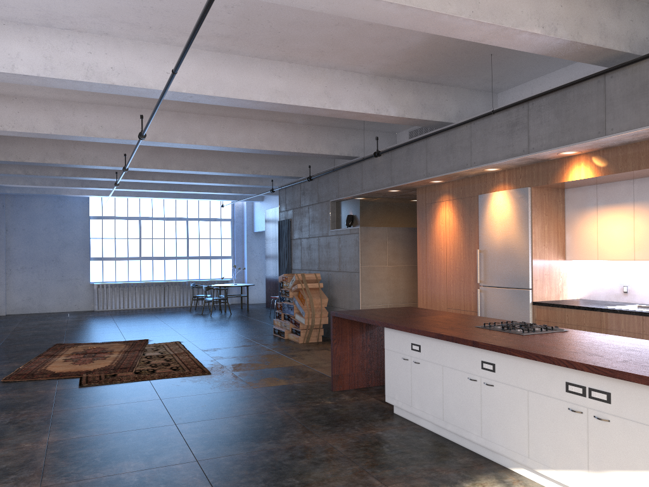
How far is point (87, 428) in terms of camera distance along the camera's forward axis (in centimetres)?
538

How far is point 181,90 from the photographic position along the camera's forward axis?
20.5ft

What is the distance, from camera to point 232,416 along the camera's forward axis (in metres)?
5.72

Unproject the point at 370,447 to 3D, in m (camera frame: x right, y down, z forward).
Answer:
(0.19, 1.63, 4.77)

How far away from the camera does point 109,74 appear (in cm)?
591

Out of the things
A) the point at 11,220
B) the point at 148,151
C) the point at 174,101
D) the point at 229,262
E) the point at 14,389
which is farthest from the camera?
the point at 229,262

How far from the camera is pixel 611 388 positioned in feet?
11.0

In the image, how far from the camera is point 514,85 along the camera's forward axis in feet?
25.7

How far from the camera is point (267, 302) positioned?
18.2 m

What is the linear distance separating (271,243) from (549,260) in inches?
466

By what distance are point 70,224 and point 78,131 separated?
10.3 m

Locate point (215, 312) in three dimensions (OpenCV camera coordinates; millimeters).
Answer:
(-3946, 1682, 16708)

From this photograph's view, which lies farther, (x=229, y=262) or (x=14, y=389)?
(x=229, y=262)

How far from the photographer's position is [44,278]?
1717 centimetres

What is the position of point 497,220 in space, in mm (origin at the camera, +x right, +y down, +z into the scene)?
(1938, -451, 7280)

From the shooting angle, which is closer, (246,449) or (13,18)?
(246,449)

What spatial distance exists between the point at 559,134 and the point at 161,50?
14.3ft

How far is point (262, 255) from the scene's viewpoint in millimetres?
19768

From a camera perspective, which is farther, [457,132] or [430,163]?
[430,163]

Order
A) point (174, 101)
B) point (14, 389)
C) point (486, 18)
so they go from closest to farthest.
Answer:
point (486, 18) < point (14, 389) < point (174, 101)

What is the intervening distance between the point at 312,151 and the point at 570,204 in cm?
473

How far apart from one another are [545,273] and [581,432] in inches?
141

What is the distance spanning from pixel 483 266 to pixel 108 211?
1430 centimetres
